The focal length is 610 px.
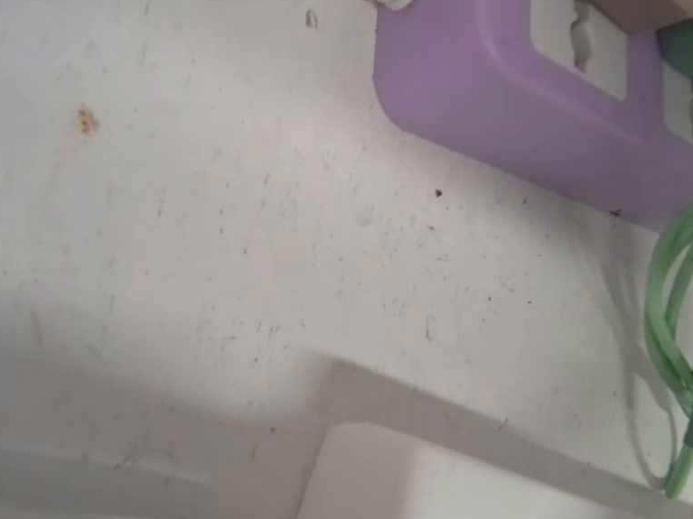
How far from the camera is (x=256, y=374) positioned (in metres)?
0.11

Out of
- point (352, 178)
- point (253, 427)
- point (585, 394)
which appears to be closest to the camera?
point (253, 427)

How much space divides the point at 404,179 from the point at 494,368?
0.161ft

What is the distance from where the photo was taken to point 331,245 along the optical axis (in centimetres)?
12.5

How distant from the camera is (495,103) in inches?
4.94

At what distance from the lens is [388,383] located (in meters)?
0.13

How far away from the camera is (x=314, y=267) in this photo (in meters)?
0.12

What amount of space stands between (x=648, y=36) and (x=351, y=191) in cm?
8.1

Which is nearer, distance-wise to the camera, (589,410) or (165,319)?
(165,319)

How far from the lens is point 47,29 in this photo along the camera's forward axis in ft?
0.32

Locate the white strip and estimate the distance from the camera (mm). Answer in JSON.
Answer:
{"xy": [405, 508], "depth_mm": 93}

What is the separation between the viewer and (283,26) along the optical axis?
0.412 ft

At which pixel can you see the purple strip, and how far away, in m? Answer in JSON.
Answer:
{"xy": [536, 115], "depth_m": 0.130}

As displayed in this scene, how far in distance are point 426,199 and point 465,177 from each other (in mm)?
15

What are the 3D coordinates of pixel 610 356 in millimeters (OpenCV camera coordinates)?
(79, 28, 179)

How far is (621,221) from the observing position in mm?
190

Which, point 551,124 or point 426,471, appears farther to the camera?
point 551,124

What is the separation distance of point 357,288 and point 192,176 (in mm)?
40

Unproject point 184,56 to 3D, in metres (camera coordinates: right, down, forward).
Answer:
(-0.028, -0.034, 0.112)
